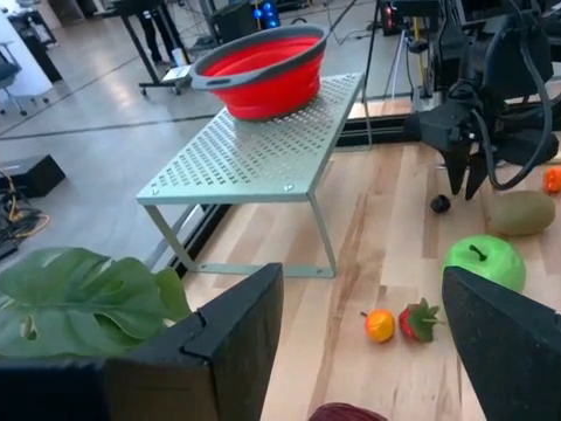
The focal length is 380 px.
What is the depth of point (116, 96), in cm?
431.4
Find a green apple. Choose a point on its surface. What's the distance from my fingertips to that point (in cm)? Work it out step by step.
Where the fingertips would meet: pixel (364, 280), depth ≈ 11.0 cm
Green apple: pixel (483, 253), depth ≈ 35.5 cm
Forward = object depth - fingertip depth = 35.5 - 11.0 = 24.5 cm
Right of the fingertips ≈ 13.5 cm
Down from the fingertips ≈ 1.8 cm
Distance = √(forward² + right² + down²) = √(24.5² + 13.5² + 1.8²) = 28.0 cm
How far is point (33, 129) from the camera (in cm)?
401.3
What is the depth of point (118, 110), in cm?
391.9
